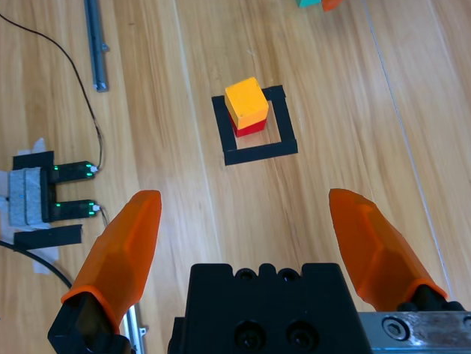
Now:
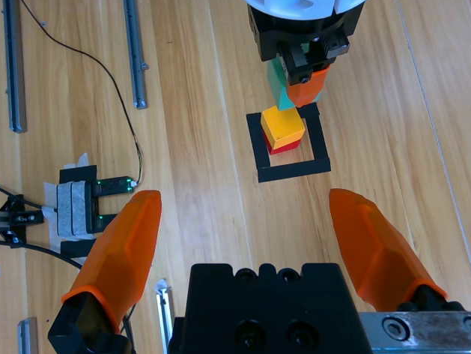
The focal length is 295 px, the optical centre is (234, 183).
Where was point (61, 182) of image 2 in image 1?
[13, 169]
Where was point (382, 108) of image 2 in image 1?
[347, 90]
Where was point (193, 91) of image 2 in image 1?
[157, 73]
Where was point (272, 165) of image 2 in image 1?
[238, 148]
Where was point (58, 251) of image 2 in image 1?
[12, 243]
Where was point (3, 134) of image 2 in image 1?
out of view
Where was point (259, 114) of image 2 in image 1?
[225, 97]
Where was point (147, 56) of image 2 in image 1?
[108, 38]
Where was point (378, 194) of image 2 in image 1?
[345, 176]
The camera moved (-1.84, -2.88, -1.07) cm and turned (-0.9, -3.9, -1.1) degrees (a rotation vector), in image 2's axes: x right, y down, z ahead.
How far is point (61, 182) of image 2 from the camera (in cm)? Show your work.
In image 1: (13, 169)
Lens distortion: small
With the camera's turn undone = (13, 169) rotated by (0.9, 3.9, 1.1) degrees = (43, 161)
Parallax in y = 161 - 182 = -21 px
Pixels from centre = 161 - 183 = -22 px
Depth = (focal length * move down - pixels from centre * move ahead) / parallax = (295 * (-2.88) - (-22) * (-1.07)) / (-21) = (-849.6 - 23.54) / (-21) = -873.14 / (-21) = 41.6 cm
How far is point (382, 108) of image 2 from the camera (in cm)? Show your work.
In image 1: (347, 90)
Lens distortion: small
With the camera's turn undone = (347, 90) rotated by (0.9, 3.9, 1.1) degrees = (373, 85)
Parallax in y = 85 - 108 = -23 px
Pixels from centre = 85 - 183 = -98 px
Depth = (focal length * move down - pixels from centre * move ahead) / parallax = (295 * (-2.88) - (-98) * (-1.07)) / (-23) = (-849.6 - 104.86) / (-23) = -954.46 / (-23) = 41.5 cm
